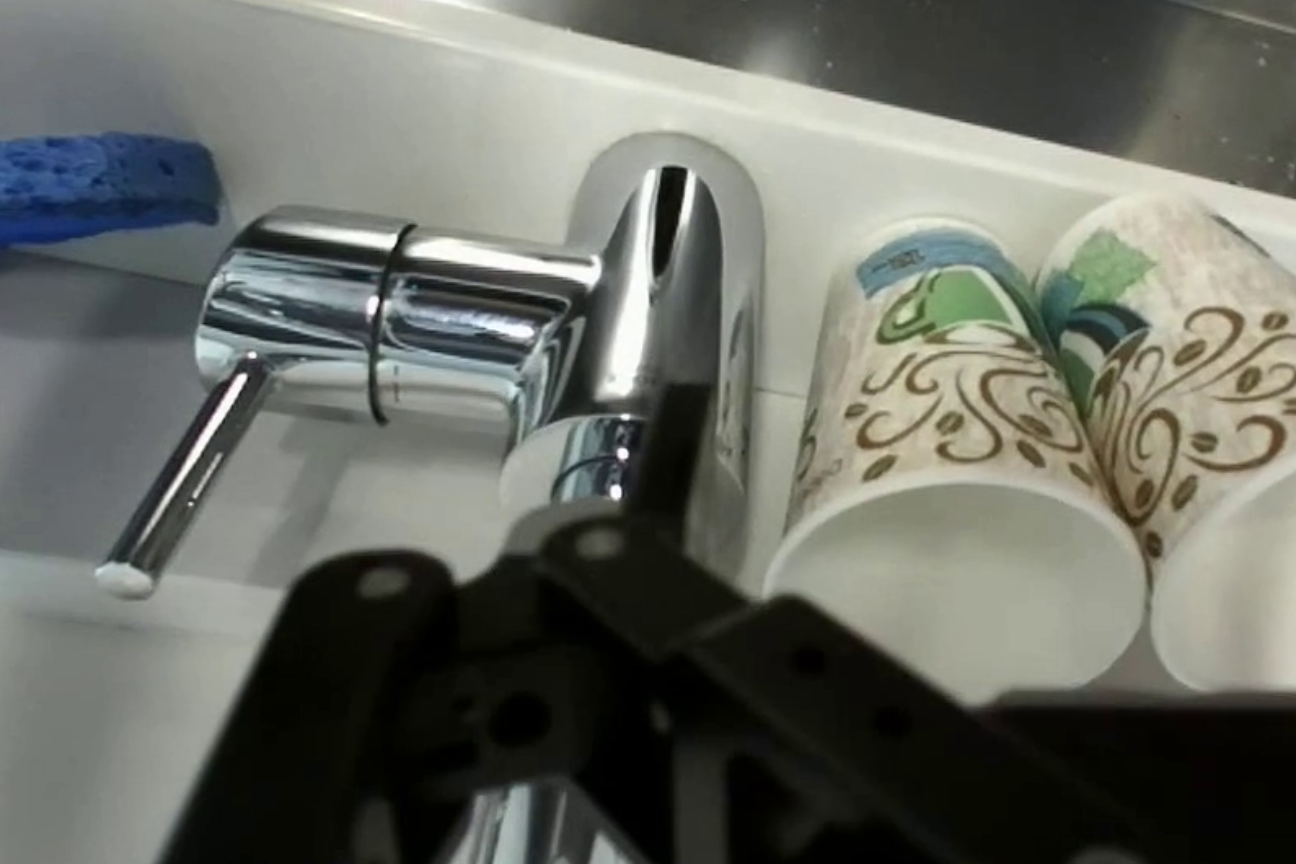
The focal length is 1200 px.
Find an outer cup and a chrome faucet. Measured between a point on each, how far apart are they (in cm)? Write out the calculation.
Outer cup: at (962, 546), depth ≈ 32.1 cm
Chrome faucet: at (382, 321), depth ≈ 26.3 cm
Offset in the image plane ≈ 14.8 cm
Depth offset = 32.1 - 26.3 = 5.8 cm
Total distance = √(offset in the image plane² + depth offset²) = √(14.8² + 5.8²) = 15.9 cm
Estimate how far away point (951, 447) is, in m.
0.253
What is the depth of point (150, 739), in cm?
27.2
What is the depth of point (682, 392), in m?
0.152
